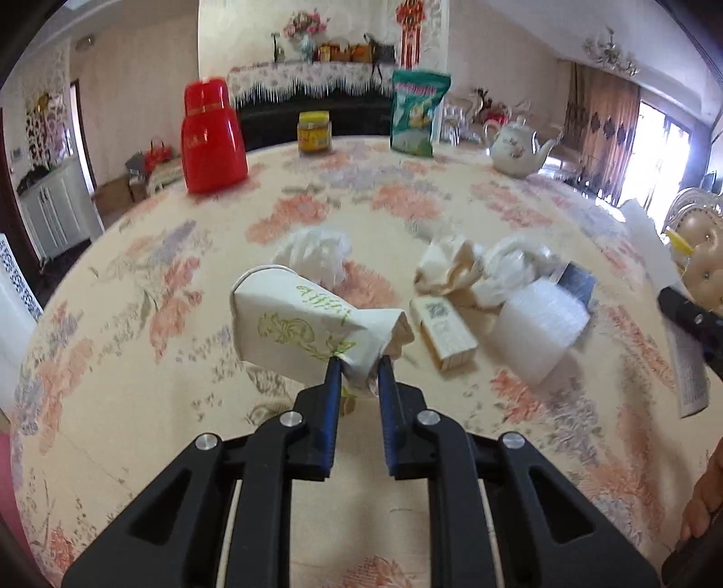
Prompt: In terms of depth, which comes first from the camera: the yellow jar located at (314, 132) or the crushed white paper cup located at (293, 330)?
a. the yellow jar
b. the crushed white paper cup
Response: b

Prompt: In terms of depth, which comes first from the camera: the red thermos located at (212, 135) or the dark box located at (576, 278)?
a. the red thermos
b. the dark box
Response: b

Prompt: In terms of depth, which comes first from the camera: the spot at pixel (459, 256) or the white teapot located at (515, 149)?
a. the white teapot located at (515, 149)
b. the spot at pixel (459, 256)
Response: b

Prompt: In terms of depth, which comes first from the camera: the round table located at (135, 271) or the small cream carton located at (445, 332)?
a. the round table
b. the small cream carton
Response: b

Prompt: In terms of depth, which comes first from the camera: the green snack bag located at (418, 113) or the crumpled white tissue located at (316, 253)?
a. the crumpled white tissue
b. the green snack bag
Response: a

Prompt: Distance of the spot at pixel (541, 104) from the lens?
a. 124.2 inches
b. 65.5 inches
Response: a

